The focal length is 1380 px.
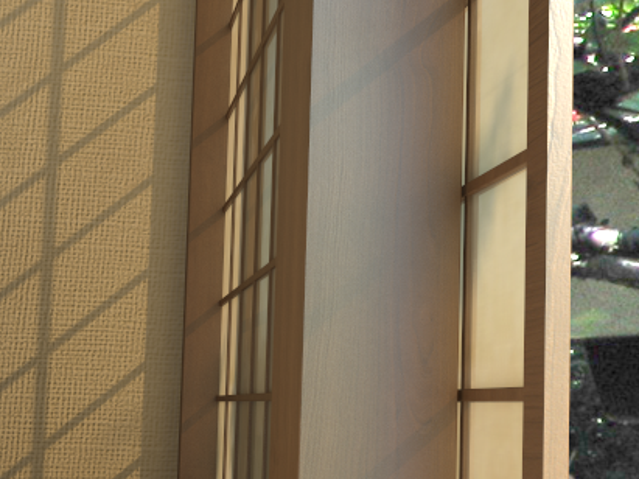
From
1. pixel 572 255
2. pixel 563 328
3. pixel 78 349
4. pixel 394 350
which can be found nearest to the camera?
pixel 563 328

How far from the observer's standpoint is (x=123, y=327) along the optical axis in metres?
3.68

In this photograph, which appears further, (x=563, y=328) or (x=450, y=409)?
(x=450, y=409)

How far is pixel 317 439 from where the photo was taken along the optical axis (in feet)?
5.26

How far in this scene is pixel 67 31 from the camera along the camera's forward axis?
147 inches

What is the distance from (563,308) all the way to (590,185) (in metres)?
6.96

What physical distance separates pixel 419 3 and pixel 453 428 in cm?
52

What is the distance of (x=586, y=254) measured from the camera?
26.6 ft

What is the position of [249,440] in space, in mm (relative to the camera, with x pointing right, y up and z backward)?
(-144, -417, -2855)

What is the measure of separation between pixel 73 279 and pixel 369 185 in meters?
2.15

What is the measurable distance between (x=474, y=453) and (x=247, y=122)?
1.71m

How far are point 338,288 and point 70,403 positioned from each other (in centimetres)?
214

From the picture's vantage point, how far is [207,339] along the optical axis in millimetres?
3633

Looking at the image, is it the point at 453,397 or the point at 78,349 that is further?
the point at 78,349

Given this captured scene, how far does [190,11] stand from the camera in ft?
12.5

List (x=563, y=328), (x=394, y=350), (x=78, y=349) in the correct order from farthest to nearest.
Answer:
(x=78, y=349) > (x=394, y=350) > (x=563, y=328)

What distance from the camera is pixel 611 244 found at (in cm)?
804

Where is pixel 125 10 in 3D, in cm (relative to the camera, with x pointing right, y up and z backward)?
(-52, 62, -377)

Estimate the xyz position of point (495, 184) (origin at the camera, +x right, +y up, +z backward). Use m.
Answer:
(0.20, 0.06, -1.58)

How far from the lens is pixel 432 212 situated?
166cm

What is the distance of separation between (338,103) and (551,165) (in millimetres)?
371

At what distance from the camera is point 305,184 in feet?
5.41

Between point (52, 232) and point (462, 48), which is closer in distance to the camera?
point (462, 48)
